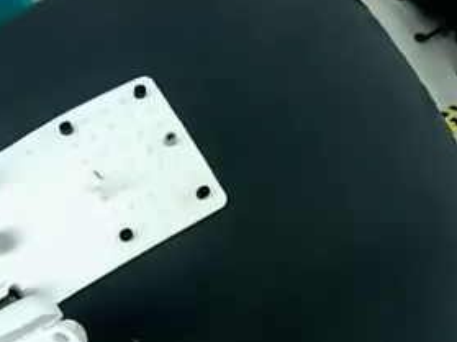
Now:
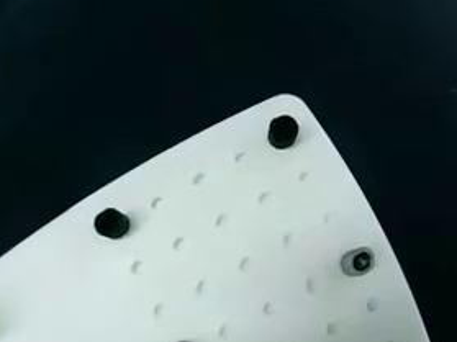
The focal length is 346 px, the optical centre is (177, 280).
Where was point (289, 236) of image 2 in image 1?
[141, 131]
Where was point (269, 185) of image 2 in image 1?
[134, 112]
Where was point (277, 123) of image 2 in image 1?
[137, 88]
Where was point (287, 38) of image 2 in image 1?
[150, 50]
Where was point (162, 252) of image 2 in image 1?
[87, 140]
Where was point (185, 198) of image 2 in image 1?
[98, 119]
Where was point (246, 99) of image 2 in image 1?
[126, 79]
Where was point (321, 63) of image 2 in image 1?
[164, 61]
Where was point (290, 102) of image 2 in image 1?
[144, 79]
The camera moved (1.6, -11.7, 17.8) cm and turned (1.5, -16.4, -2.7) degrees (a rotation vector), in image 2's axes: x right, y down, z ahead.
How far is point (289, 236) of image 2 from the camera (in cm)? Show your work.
Same point in image 1: (141, 131)
Lens distortion: too large to triangulate
Estimated depth ≈ 13.3 cm
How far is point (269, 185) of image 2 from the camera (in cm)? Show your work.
Same point in image 1: (134, 112)
Lens distortion: too large to triangulate
Estimated depth ≈ 13.5 cm
